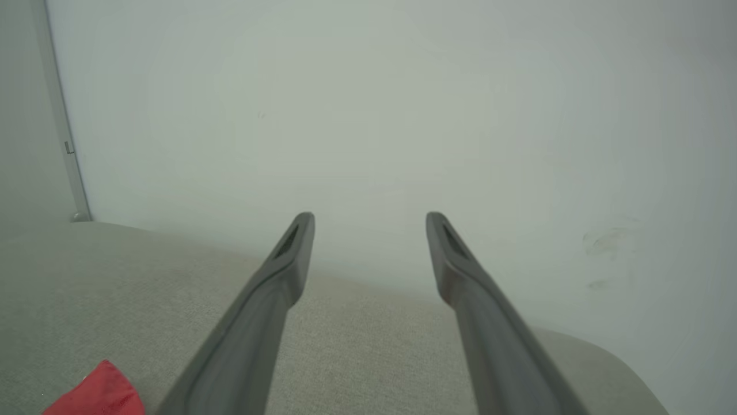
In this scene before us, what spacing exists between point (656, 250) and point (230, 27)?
96.8 cm

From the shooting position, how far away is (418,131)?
55.7cm

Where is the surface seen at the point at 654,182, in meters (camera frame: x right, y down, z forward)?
(0.513, -0.038, 0.477)

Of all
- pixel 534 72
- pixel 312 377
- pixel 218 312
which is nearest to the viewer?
pixel 312 377

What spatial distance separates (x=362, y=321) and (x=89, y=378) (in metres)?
0.290

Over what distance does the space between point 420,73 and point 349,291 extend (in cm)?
41.6

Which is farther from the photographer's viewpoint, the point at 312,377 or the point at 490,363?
the point at 312,377

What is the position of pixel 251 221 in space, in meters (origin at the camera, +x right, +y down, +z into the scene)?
(-0.293, 0.043, 0.721)

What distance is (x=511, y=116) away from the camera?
20.00 inches

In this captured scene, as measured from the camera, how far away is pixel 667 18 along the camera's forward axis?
1.331ft

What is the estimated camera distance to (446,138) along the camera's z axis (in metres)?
0.547

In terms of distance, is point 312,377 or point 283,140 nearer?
point 312,377

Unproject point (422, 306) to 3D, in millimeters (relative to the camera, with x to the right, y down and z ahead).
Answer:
(91, 167, 455)

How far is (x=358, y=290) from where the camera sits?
475mm

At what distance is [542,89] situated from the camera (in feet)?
1.585

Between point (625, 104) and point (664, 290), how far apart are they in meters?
0.374

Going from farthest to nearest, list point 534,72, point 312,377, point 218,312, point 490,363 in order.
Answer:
point 534,72
point 218,312
point 312,377
point 490,363

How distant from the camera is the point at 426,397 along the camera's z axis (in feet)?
0.978

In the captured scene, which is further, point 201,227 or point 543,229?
point 201,227

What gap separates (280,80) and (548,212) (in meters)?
0.610

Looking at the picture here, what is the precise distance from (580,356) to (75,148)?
1.356m

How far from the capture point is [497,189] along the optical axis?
1.804ft

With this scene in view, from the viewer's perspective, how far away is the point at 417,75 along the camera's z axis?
52.8cm
